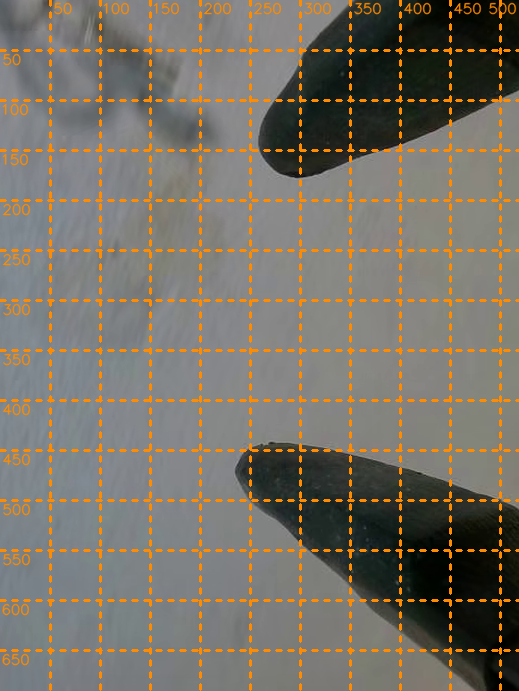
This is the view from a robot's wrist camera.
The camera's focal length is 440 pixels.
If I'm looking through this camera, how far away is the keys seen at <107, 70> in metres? about 0.183 m
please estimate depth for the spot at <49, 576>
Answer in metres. about 0.213 m
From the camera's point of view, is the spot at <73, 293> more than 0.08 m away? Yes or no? yes
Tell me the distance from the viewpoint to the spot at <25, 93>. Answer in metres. about 0.169 m
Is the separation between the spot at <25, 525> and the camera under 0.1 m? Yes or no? no
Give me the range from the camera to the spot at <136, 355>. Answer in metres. about 0.216 m
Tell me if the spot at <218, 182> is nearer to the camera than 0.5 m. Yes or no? yes
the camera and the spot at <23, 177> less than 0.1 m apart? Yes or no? no
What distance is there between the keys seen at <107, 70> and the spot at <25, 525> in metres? about 0.204 m
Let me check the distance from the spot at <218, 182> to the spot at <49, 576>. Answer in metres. about 0.211 m
